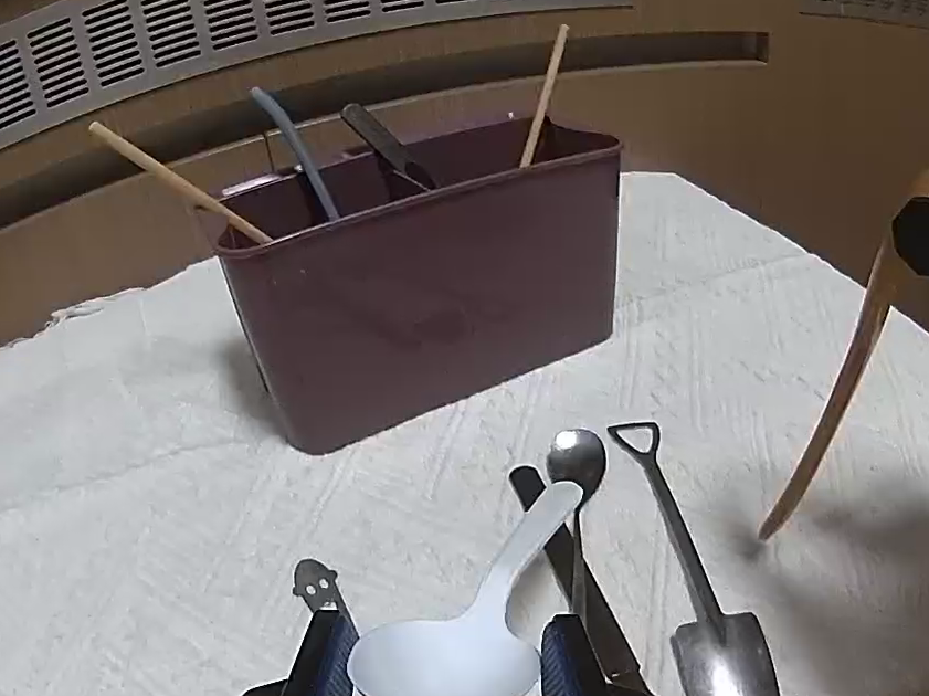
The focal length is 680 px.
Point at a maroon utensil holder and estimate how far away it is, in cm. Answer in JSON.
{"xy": [429, 320], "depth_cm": 28.9}
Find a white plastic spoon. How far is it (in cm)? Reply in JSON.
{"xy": [441, 676], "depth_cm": 13.2}
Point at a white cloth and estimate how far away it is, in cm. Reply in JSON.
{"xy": [108, 587], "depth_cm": 26.2}
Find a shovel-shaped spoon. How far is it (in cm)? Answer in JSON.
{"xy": [721, 676], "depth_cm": 20.4}
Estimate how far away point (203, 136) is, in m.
0.401
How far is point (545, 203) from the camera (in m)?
0.280
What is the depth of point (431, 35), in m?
0.401
